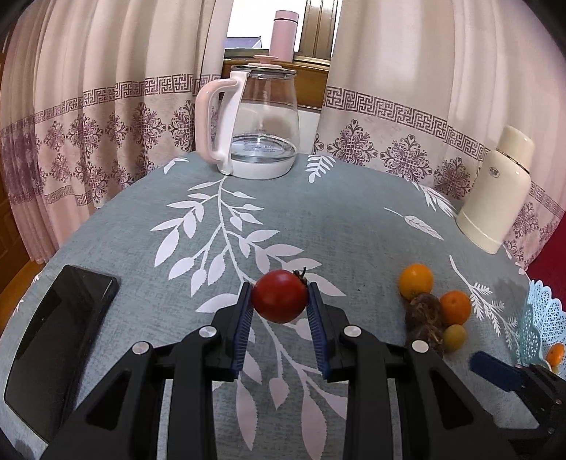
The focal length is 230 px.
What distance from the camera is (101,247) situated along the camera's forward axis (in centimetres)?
18.1

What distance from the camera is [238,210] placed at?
0.275 meters

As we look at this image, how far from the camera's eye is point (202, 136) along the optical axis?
0.940 ft

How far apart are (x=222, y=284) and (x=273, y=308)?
0.089 m

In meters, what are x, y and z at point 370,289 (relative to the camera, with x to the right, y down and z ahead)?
(0.086, 0.058, 0.204)

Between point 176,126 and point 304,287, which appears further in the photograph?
point 176,126

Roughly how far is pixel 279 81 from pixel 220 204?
0.216 meters

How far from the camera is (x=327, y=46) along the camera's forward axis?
50.6 cm

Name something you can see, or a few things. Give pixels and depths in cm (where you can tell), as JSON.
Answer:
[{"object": "red tomato", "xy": [279, 301], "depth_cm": 10.8}, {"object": "grey-green leaf-print tablecloth", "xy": [317, 221], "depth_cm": 28.2}, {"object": "pink bottle", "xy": [284, 33]}, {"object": "black phone", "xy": [57, 341]}, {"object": "pink handle", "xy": [205, 119], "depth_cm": 27.0}, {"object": "cream thermos", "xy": [496, 191]}]

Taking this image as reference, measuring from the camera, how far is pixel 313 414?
0.109m

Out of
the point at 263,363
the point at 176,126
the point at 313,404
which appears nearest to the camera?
the point at 313,404

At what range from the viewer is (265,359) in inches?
5.45

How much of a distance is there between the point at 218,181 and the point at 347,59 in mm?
377

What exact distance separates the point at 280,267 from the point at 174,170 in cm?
25.8

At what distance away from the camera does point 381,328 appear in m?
0.169

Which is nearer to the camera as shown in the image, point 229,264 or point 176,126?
point 229,264

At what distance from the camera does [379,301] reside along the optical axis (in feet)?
0.634

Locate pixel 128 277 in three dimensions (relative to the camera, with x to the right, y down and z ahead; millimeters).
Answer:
(-139, 43, 165)
